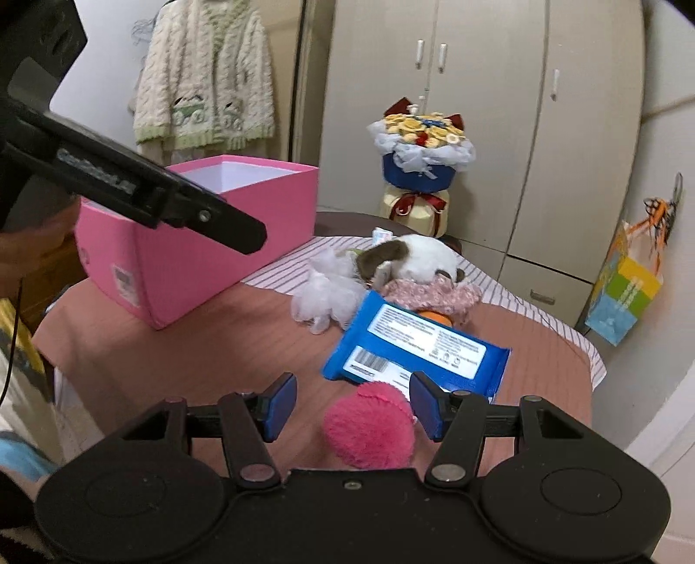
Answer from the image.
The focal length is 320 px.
the surface at (614,350) depth estimate:
24.3 in
the surface at (471,145) depth from viewpoint:
28.6 in
the surface at (226,383) observed depth:
9.2 in
z offset the surface at (407,57) from the surface at (134,162):
27.9 in
depth of the surface at (474,197):
37.1 in
depth reading for the surface at (157,73):
27.2 in
real distance the surface at (471,145) to the surface at (134,162):
33.0 in
